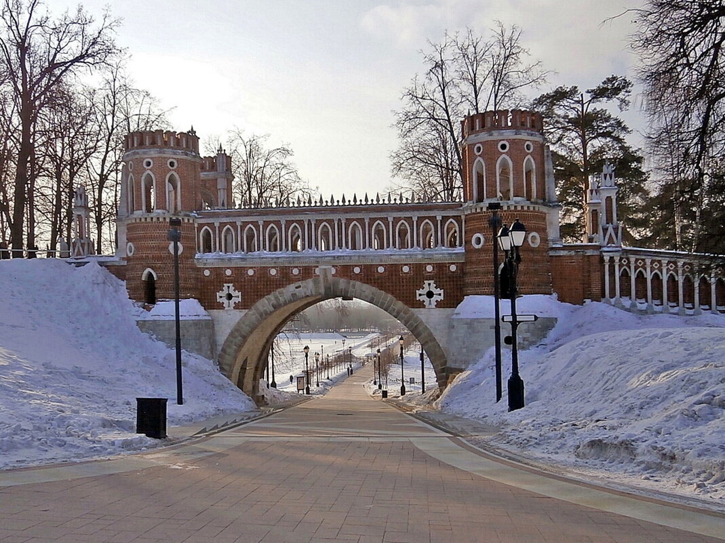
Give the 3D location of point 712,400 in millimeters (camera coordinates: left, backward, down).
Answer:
(-4671, -9781, 1729)

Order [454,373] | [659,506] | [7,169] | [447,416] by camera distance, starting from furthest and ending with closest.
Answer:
[7,169] > [454,373] > [447,416] > [659,506]

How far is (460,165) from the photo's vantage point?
31.1 meters

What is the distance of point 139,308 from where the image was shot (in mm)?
24359

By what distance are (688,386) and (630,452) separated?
2.00 m

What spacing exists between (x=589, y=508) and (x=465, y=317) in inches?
610

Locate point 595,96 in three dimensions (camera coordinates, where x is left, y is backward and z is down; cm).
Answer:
(-1086, -3412, -815)

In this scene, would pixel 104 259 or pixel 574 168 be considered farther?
pixel 574 168

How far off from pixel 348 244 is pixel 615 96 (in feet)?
56.8

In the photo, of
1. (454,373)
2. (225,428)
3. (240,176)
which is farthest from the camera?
(240,176)

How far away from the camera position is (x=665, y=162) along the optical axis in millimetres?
12172

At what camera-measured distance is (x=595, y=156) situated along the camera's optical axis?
112 ft

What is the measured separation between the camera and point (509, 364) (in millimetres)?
20453

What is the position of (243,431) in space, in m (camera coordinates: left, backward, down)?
(2.29, -14.16, 3.09)

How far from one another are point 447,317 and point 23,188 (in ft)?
52.8

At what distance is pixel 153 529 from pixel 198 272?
1917 cm

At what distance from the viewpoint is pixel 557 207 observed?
23.5 metres

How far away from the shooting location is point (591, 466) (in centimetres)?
944

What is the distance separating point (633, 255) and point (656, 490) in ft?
55.0

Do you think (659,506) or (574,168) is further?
(574,168)

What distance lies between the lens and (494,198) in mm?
22797

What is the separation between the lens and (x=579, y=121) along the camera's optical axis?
1336 inches
